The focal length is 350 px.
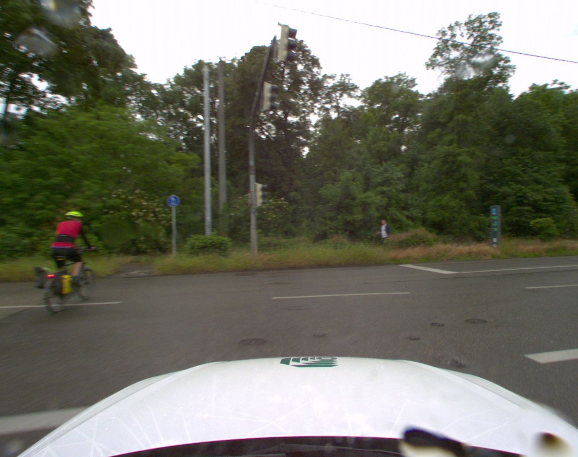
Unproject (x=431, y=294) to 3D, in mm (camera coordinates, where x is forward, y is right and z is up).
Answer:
(7273, 3058, -1395)

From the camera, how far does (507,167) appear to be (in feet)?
77.3

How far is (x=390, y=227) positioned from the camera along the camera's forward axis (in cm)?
1768

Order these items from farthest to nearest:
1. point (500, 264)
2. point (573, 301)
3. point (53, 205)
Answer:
point (53, 205) > point (500, 264) > point (573, 301)

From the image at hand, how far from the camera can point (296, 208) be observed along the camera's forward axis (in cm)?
2293

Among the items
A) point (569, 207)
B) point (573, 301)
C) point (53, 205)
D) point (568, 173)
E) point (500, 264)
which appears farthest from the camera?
point (568, 173)

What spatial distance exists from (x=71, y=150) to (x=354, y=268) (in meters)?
16.8

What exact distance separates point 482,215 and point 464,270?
12.9 m

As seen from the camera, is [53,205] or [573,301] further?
[53,205]

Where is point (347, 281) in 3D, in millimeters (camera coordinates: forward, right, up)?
(9265, 1594, -1392)

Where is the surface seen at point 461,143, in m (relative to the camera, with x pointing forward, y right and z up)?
(21.40, 10.94, 5.28)

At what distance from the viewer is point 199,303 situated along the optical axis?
6957 millimetres

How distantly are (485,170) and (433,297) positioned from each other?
20.3 m

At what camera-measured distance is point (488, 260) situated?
1402 centimetres

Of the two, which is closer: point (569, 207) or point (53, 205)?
point (53, 205)

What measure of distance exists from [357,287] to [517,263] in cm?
811

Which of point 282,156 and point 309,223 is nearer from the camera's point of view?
point 309,223

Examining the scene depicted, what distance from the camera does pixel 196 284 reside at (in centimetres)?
957

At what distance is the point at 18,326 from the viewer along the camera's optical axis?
577 centimetres

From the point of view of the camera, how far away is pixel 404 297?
7.07 m

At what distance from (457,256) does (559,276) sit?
558 centimetres

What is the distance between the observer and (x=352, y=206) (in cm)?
1976

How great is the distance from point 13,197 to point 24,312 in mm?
12594
